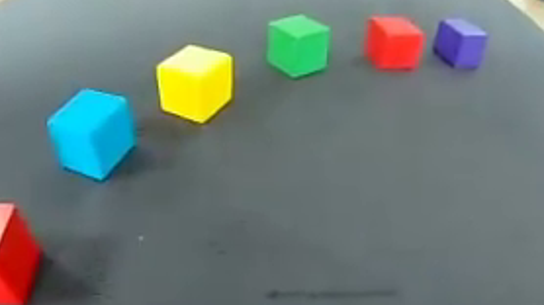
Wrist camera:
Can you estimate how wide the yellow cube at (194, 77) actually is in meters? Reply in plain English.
To fit around the yellow cube at (194, 77), the fingers should spread 0.041 m.

